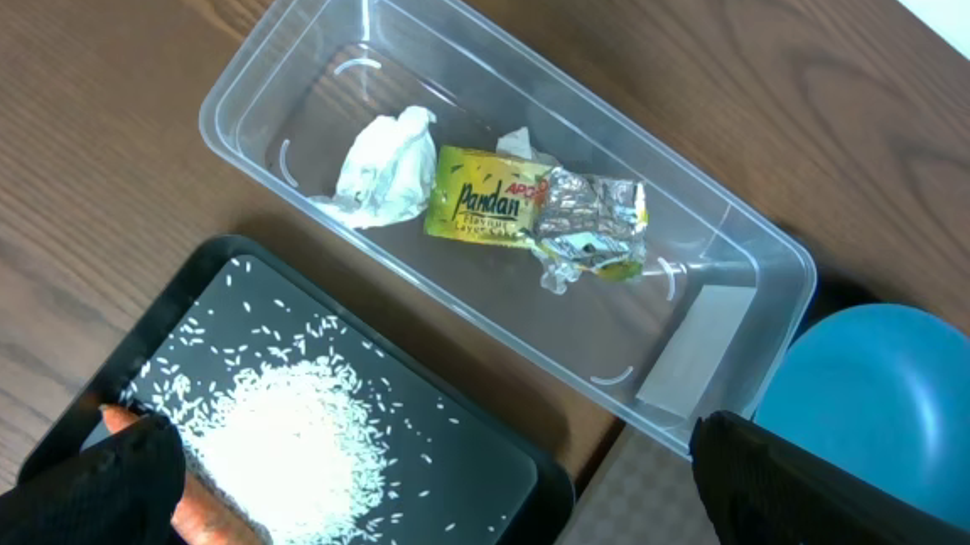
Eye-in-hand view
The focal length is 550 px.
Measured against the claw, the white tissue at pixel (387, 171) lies left.
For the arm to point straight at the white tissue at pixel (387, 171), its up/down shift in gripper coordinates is 3.0 centimetres down.
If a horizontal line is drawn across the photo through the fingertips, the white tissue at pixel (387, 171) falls above it.
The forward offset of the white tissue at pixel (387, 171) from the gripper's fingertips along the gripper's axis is 24.2 centimetres.
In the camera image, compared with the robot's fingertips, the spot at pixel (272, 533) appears lower.
